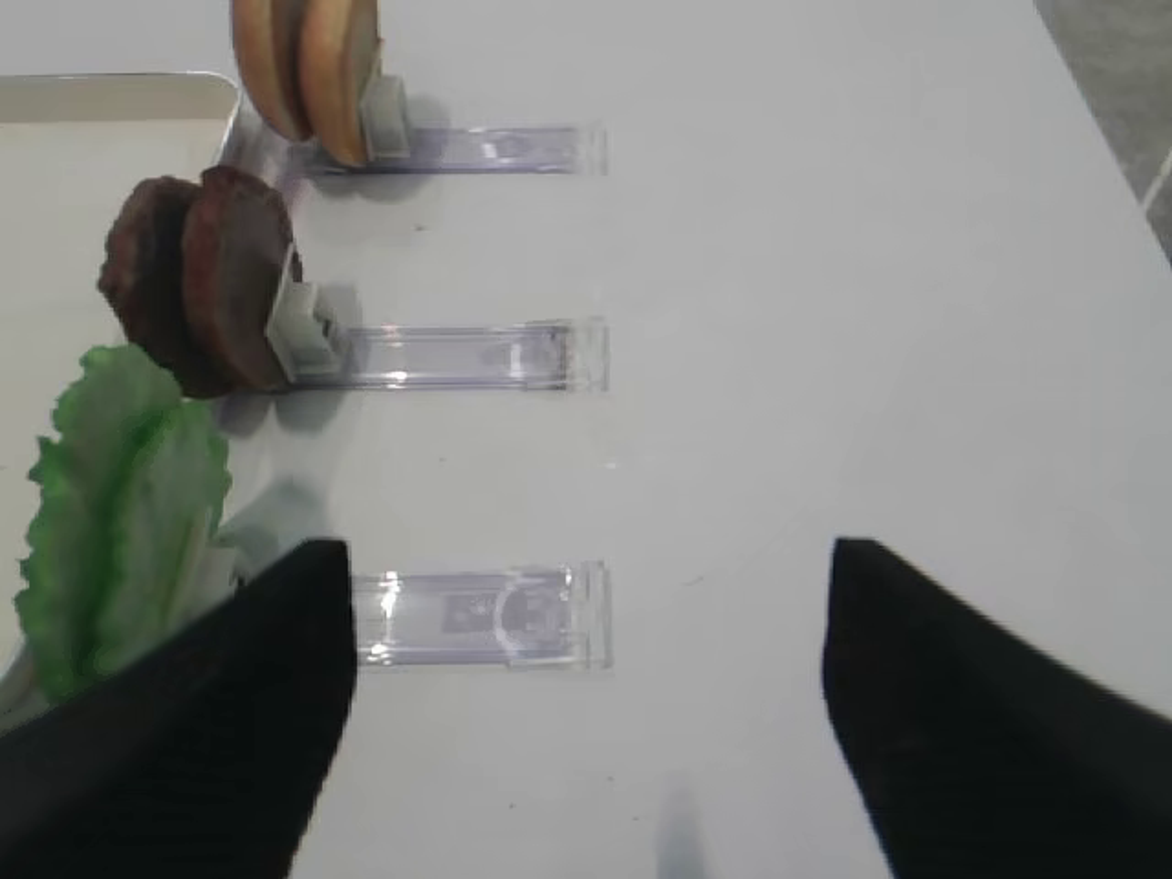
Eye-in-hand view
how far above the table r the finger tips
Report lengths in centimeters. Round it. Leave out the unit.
20
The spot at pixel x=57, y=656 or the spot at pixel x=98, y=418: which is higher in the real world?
spot at pixel x=98, y=418
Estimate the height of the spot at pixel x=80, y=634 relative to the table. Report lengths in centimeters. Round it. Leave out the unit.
9
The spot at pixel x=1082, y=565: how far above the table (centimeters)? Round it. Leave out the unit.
0
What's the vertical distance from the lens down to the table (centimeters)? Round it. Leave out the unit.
32
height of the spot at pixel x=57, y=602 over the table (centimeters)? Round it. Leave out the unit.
11
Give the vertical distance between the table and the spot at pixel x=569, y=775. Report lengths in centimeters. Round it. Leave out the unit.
0
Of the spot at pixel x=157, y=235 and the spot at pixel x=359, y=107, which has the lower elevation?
spot at pixel x=359, y=107
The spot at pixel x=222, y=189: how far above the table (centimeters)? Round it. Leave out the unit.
9
